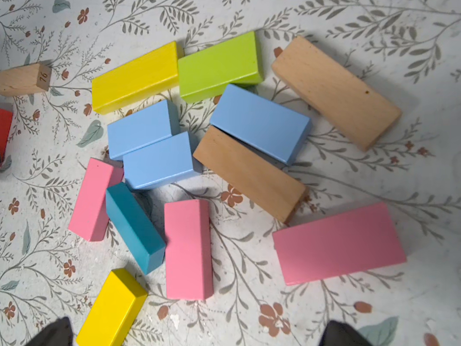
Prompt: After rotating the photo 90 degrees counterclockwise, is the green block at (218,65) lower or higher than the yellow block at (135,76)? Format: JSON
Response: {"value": "higher"}

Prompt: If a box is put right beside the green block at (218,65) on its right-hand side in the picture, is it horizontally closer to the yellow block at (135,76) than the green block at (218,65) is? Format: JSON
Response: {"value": "no"}

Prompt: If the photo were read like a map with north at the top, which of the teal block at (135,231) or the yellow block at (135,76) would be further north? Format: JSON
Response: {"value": "the yellow block"}

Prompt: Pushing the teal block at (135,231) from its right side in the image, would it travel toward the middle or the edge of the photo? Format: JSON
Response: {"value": "the edge"}

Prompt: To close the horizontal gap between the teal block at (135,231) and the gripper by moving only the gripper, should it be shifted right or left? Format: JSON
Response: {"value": "left"}

